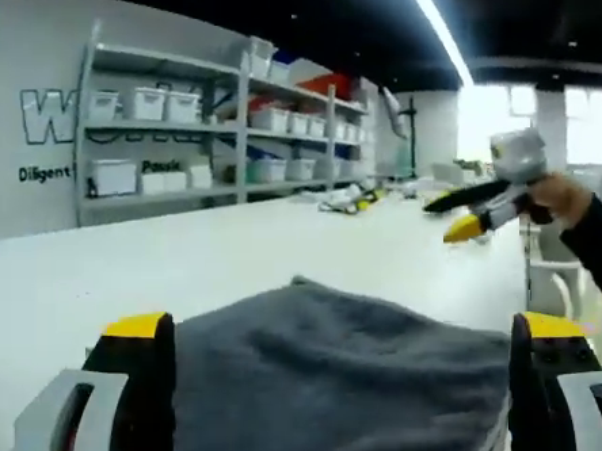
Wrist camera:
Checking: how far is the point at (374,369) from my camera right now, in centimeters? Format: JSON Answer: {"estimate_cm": 25.3}
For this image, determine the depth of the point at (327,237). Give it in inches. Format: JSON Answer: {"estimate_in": 31.7}
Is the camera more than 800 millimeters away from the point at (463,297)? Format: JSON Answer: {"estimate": false}
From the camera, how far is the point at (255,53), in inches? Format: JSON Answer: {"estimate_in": 100.8}
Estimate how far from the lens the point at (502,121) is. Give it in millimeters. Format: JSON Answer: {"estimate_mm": 4306}
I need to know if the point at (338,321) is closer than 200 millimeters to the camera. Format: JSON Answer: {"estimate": false}
